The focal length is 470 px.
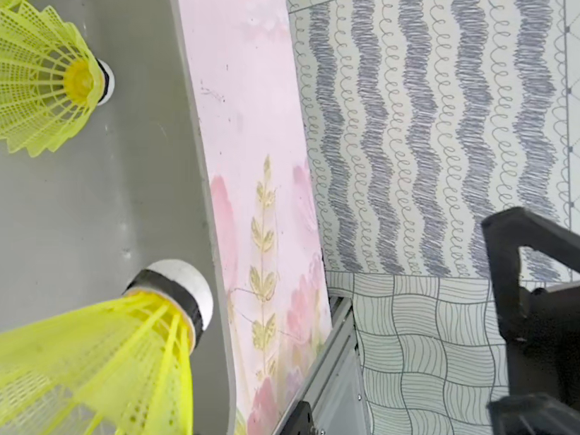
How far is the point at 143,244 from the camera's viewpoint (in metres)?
0.298

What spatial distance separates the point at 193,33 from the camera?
1.254ft

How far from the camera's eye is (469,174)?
24.99 inches

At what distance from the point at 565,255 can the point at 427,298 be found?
499 millimetres

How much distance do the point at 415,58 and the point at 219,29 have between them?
0.283m

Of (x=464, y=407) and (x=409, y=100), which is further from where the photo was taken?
(x=464, y=407)

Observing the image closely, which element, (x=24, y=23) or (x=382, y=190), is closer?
(x=24, y=23)

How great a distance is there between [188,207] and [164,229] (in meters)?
0.023

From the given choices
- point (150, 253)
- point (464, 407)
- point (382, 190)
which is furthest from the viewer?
point (464, 407)

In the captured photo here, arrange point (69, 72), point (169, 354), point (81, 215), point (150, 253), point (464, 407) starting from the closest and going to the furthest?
point (169, 354) → point (69, 72) → point (81, 215) → point (150, 253) → point (464, 407)

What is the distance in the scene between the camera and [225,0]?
43.2cm

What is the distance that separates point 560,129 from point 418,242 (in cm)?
19.4

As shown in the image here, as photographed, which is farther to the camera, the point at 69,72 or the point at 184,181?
the point at 184,181

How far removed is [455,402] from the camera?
74.0 centimetres

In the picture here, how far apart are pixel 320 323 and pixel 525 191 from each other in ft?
0.902

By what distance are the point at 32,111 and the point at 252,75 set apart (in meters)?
0.281

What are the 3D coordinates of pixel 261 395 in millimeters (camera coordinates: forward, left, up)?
(476, 32, -164)

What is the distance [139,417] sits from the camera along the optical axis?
0.092 m

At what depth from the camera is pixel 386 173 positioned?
2.195 feet

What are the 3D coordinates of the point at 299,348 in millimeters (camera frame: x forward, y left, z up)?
(563, -5, -140)

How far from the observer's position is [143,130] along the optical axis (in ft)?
0.912

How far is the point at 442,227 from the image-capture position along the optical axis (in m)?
0.667

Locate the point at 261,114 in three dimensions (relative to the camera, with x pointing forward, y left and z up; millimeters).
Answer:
(491, 33, 100)
